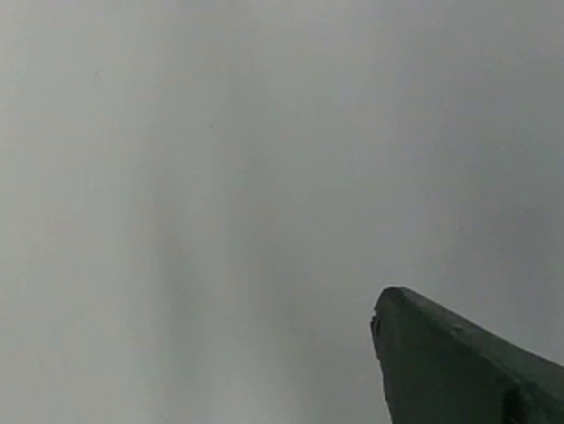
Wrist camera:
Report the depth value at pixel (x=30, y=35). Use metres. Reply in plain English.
In camera coordinates, pixel (x=30, y=35) has a depth of 0.318 m.
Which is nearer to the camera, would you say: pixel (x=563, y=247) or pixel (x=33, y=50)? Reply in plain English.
Depth-wise, of pixel (x=563, y=247) and pixel (x=33, y=50), the nearer is pixel (x=563, y=247).
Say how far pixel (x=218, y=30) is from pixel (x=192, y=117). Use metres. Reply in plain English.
The distance separating pixel (x=218, y=30) and pixel (x=192, y=117) is roughly 0.035 m.
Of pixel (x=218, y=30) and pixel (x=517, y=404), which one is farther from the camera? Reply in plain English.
Comparing how far pixel (x=517, y=404) and pixel (x=218, y=30) are from the camera, the farther is pixel (x=218, y=30).
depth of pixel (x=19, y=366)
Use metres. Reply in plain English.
The camera is separated from pixel (x=19, y=366) by 0.296 m.
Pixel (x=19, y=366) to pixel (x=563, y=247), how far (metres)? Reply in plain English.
The estimated distance from pixel (x=563, y=247) to pixel (x=19, y=366) is 0.197 m.
